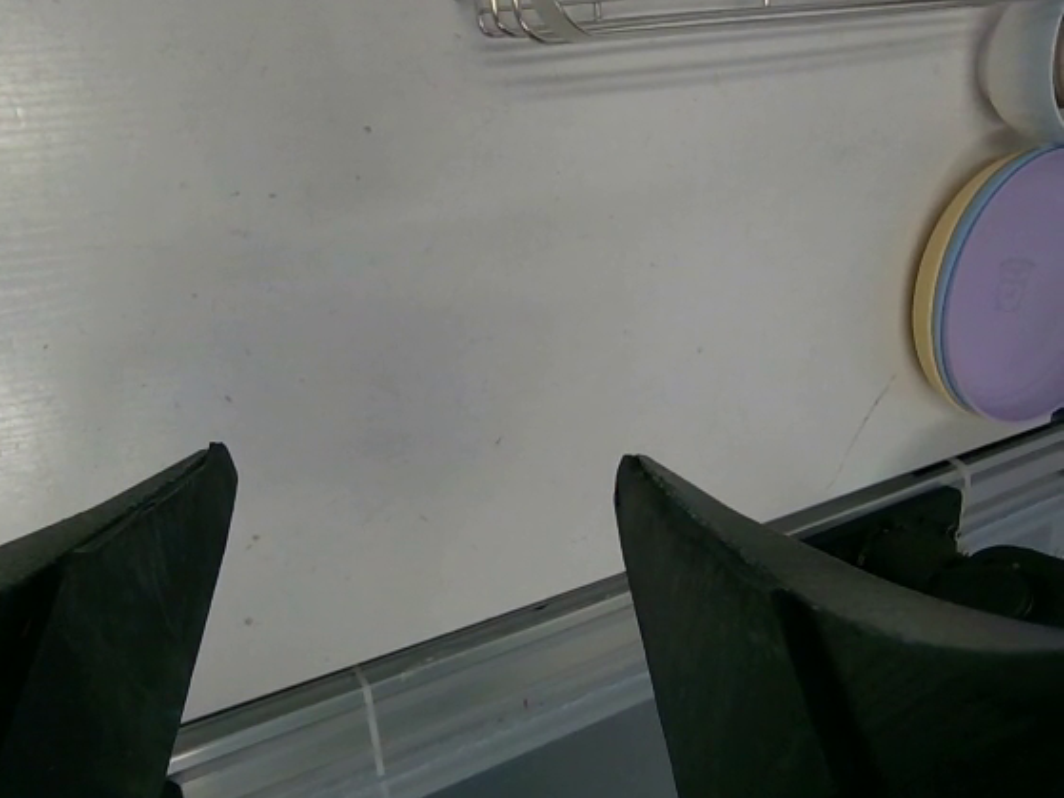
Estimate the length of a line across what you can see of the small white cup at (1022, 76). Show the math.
Real size ≈ 8.4 cm
Edges: (1022, 2), (1022, 134)
Size in the image = 134 − 2 = 132 px
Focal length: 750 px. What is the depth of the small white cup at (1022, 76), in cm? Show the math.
Depth = focal length × real size ÷ size in the image = 750 × 8.4 ÷ 132 = 47.7 cm
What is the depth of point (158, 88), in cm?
31.3
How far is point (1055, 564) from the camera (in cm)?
45.3
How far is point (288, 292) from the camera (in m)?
0.35
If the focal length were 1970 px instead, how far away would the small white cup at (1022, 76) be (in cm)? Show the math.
Depth = focal length × real size ÷ size in the image = 1970 × 8.4 ÷ 132 = 125.4 cm
